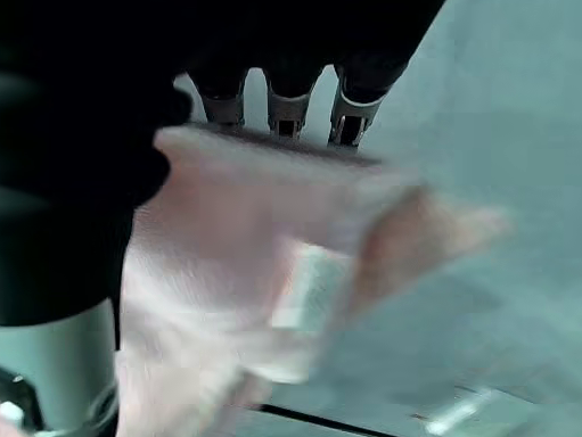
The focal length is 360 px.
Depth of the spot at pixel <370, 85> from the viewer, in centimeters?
10.8
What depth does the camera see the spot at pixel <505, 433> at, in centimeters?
46.7
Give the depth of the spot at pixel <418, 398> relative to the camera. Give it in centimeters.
40.9
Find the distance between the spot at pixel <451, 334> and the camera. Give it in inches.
14.0
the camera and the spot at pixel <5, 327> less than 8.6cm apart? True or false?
true
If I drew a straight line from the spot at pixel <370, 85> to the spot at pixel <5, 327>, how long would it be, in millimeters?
106
